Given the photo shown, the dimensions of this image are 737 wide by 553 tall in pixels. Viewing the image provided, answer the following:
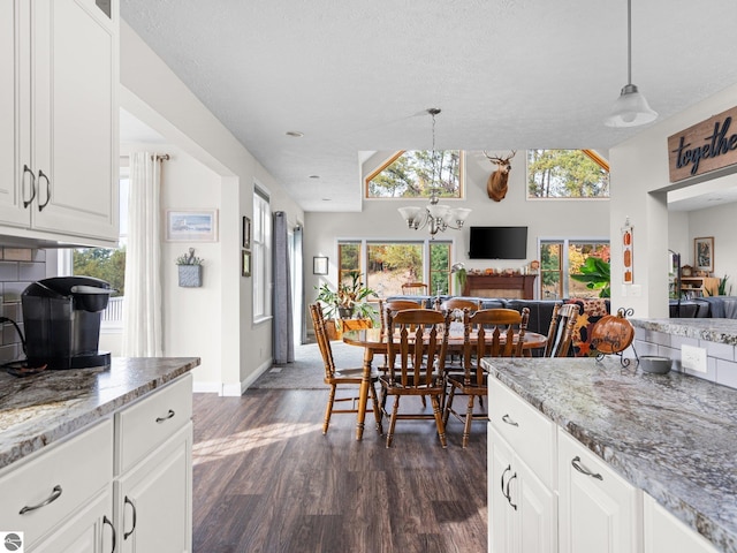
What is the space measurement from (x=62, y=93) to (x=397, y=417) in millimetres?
2675

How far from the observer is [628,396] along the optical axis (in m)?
1.28

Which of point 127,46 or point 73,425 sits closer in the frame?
point 73,425

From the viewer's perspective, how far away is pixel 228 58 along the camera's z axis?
8.98 ft

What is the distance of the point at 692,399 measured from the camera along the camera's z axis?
4.08 ft

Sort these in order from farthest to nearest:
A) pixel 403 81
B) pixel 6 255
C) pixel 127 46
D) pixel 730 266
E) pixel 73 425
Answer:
pixel 730 266 → pixel 403 81 → pixel 127 46 → pixel 6 255 → pixel 73 425

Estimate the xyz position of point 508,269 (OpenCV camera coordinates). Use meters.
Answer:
(2.98, -0.16, 9.73)

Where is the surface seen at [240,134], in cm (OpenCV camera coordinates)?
(-118, -131, 421)

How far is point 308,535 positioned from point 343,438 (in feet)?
4.06

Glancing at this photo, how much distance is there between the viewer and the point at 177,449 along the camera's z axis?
5.33ft

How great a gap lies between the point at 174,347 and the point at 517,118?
3885 mm

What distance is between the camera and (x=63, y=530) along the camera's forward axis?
1.00m

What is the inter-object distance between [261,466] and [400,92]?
265 centimetres

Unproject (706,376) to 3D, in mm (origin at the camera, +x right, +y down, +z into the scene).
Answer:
(1070, 315, 1447)

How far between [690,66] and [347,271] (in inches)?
296

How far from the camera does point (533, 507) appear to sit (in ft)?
4.25

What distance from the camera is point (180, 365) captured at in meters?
1.69

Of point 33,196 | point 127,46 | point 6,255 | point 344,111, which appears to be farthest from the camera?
point 344,111

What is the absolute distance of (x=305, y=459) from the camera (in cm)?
294

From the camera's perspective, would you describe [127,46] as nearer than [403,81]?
Yes

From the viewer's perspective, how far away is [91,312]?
1.66 metres

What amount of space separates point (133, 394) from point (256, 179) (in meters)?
4.20

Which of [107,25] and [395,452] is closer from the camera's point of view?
[107,25]
